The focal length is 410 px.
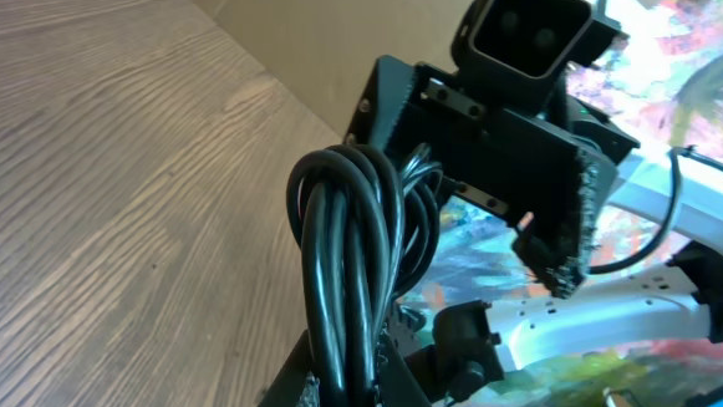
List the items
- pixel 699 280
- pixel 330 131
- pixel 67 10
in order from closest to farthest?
pixel 699 280 → pixel 67 10 → pixel 330 131

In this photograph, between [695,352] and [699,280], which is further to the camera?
[695,352]

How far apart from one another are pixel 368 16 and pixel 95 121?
0.53 meters

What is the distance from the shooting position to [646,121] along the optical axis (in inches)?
34.85

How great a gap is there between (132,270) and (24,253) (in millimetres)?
83

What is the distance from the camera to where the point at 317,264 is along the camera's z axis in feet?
0.25

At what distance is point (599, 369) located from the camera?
1308mm

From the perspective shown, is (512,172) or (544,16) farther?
(512,172)

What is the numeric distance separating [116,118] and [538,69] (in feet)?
1.52

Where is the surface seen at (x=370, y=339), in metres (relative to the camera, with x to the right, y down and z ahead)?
(0.002, 0.025, 0.075)

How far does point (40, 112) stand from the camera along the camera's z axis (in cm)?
40.1

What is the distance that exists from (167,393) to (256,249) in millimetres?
210

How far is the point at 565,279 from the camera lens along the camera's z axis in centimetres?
16.7

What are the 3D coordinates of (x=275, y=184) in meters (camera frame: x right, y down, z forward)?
(-0.134, -0.029, 0.629)

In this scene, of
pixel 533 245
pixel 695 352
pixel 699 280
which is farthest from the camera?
pixel 695 352

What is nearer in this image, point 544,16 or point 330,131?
point 544,16

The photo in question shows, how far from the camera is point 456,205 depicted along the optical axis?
1.02 m

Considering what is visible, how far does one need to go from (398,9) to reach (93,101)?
0.55 metres

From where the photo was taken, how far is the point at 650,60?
32.43 inches

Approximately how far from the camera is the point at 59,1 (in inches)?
20.39

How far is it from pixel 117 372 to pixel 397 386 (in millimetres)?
333

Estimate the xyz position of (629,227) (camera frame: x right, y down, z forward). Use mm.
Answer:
(648, 57, 986)

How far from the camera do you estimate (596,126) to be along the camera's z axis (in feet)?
0.93
